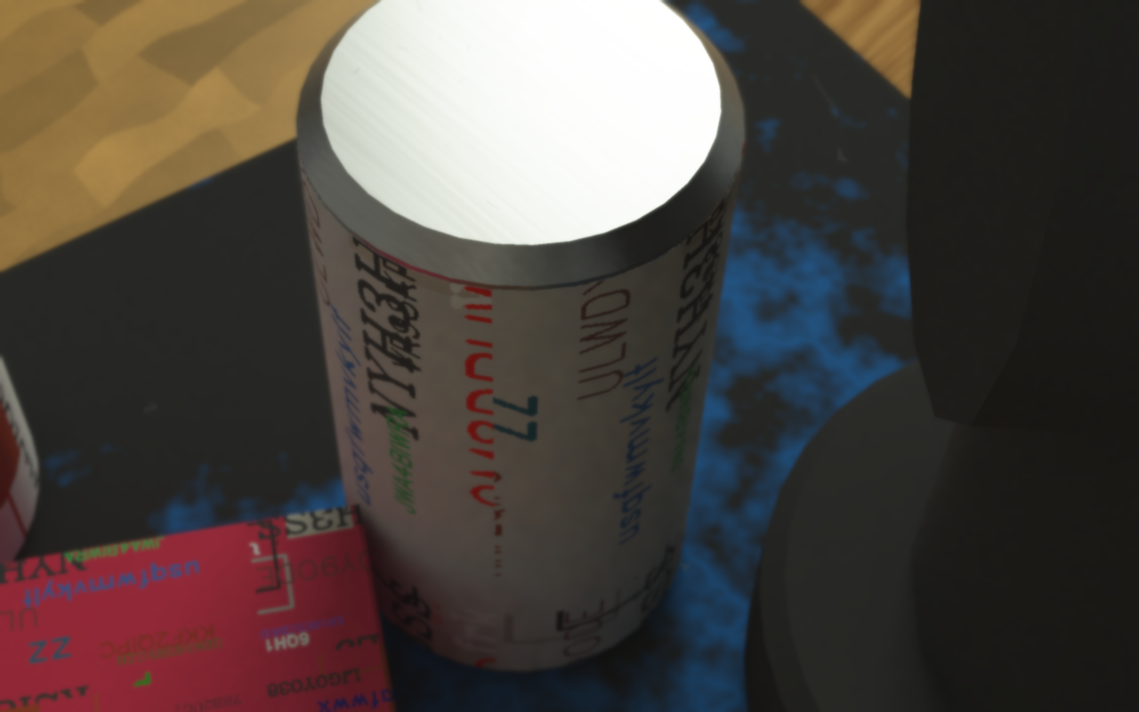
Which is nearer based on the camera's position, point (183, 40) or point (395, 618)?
point (395, 618)

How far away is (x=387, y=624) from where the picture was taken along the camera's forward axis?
1.122ft

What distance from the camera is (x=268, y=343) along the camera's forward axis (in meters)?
0.382

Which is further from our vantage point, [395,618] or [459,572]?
[395,618]

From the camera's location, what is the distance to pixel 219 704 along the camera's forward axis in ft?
0.942

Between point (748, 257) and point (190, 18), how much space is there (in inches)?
6.11

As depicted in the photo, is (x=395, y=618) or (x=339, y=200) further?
(x=395, y=618)

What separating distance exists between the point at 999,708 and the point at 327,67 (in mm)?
147

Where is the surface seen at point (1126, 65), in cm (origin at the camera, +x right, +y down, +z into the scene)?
(5.1, -2.7, 16.2)

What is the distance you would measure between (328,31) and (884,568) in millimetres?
211

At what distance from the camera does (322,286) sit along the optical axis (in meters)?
0.271

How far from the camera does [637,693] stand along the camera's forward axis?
1.098 feet

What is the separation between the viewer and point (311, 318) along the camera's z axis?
0.387m

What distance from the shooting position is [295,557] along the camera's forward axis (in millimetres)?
304

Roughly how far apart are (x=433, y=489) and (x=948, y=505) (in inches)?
3.26

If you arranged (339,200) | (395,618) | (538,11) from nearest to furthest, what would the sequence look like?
1. (339,200)
2. (538,11)
3. (395,618)

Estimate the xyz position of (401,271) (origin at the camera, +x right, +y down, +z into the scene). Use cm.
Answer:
(-2.3, -1.2, 24.5)

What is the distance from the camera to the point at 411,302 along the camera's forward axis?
9.82 inches

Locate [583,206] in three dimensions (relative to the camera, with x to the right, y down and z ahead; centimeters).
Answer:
(0.2, -2.1, 24.5)

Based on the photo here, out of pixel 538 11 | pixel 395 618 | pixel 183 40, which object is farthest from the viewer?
pixel 183 40

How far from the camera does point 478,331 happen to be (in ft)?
0.820

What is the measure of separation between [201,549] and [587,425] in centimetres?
7.8
